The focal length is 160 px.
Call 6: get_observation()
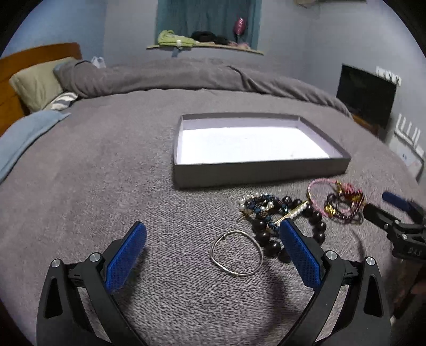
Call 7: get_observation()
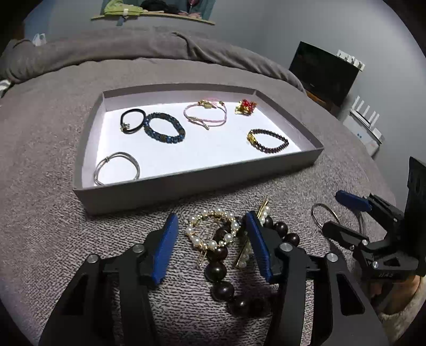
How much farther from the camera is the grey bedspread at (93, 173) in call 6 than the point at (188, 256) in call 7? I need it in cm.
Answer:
10.9
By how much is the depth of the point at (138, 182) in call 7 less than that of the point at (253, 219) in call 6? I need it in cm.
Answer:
6.8
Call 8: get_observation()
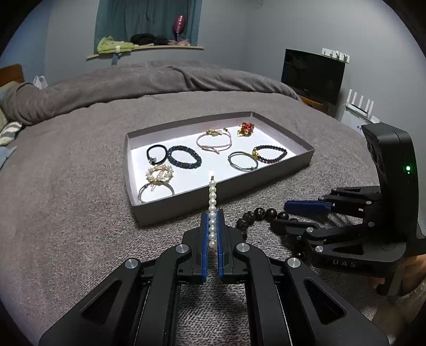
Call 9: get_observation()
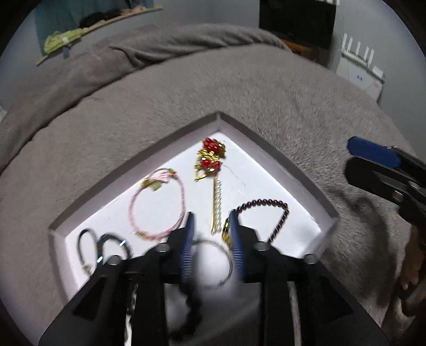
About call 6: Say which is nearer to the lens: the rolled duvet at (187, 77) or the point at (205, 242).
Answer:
point at (205, 242)
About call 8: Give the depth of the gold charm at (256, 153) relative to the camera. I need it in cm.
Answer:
27.5
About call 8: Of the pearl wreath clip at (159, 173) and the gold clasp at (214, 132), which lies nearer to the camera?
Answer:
pearl wreath clip
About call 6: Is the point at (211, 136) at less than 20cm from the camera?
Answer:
nope
